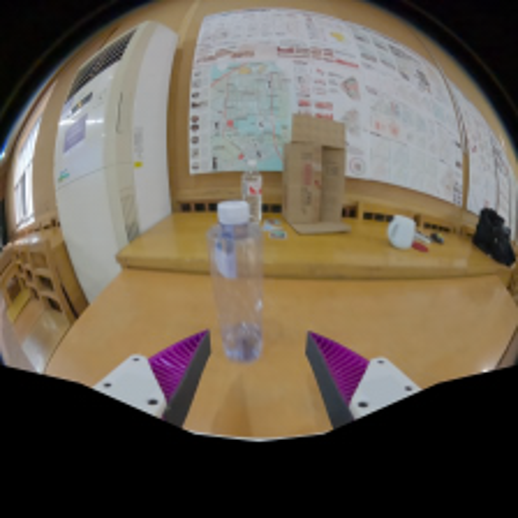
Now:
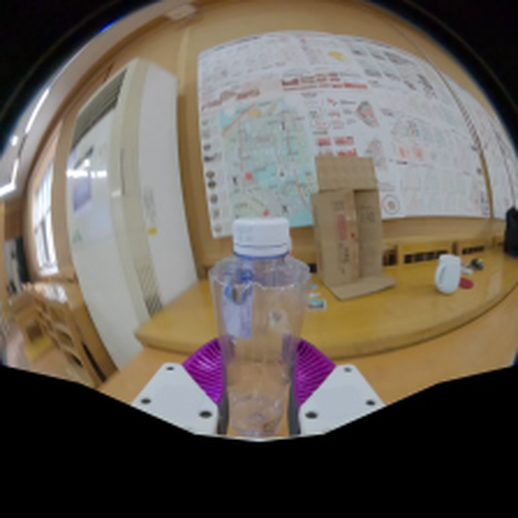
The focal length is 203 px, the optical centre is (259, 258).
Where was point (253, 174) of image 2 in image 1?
[234, 122]
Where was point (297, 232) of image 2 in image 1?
[267, 175]
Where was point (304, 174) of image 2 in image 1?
[280, 127]
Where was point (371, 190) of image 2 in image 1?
[338, 149]
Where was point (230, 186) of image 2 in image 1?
[211, 130]
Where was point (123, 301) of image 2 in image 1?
[104, 231]
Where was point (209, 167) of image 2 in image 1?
[194, 112]
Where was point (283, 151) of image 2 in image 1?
[265, 105]
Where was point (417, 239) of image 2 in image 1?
[379, 201]
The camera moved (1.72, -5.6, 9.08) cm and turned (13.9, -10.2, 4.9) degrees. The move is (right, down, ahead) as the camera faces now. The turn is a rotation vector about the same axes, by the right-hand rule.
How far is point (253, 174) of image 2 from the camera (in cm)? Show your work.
Match in image 1: (234, 122)
Lens distortion: too large to triangulate
Estimated depth ~ 78.6 cm
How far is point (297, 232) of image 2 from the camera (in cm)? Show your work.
Match in image 1: (267, 175)
Lens distortion: small
Corrected for the turn = (267, 175) rotated by (-13.9, 10.2, -4.9) degrees = (297, 225)
Shift in y = 225 - 232 = -7 px, too small to triangulate
Estimated depth ~ 81.9 cm
